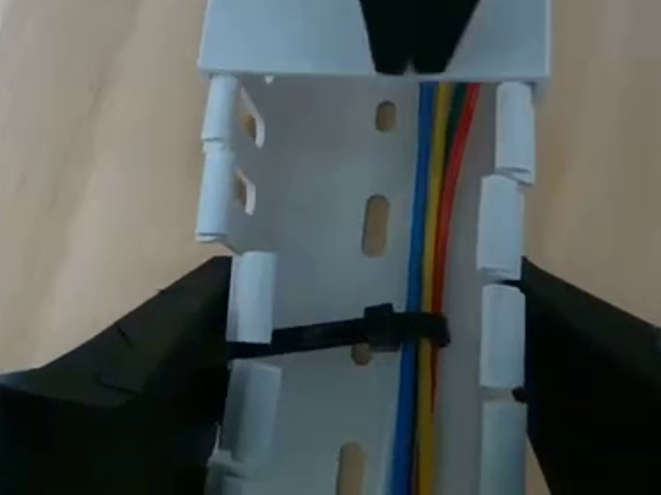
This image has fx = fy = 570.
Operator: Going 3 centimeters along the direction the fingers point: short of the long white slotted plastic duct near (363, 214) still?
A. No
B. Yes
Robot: A
